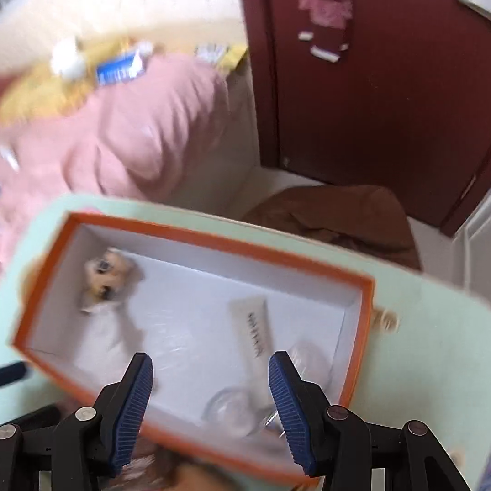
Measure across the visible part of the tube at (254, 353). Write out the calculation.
Actual span ≈ 7.4 cm
Edges: (246, 298), (263, 411)
Span in pixels = √((263 - 246)² + (411 - 298)²) = 114 px
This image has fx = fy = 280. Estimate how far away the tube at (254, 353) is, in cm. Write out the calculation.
Depth = focal length × actual span / span in pixels = 280 × 7.4 / 114 = 18.2 cm
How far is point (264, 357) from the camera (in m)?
0.17
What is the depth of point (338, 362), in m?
0.15
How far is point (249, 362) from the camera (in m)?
0.17
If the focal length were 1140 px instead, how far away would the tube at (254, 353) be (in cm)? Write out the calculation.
Depth = focal length × actual span / span in pixels = 1140 × 7.4 / 114 = 74.0 cm
